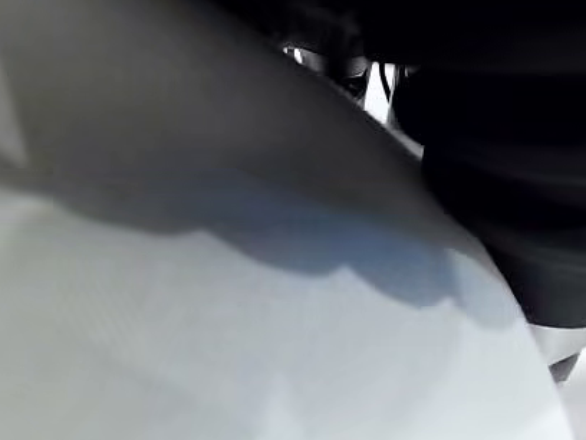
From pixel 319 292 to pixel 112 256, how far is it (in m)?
0.03

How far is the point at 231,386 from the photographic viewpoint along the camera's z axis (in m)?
0.06

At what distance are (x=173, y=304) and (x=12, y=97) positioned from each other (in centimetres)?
3.5

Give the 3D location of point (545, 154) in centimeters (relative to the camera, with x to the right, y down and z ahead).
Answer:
(3.7, -1.0, 6.1)

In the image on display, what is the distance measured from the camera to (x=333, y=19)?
0.07m

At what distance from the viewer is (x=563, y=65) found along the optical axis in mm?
53

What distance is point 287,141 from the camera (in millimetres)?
75

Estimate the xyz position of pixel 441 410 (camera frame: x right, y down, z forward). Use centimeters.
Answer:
(2.7, 3.4, 7.3)

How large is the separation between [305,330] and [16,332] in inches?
1.47

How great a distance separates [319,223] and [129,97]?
33 mm

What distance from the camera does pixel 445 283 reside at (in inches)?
3.03

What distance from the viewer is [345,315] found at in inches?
2.71

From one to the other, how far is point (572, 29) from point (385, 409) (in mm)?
59

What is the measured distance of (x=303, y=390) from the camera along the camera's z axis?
0.210 feet

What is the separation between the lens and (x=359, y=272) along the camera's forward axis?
2.79 inches

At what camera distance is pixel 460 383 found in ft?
0.25

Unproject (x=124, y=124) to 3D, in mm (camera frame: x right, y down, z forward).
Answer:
(-24, -14, 68)

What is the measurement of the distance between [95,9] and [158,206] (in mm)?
28
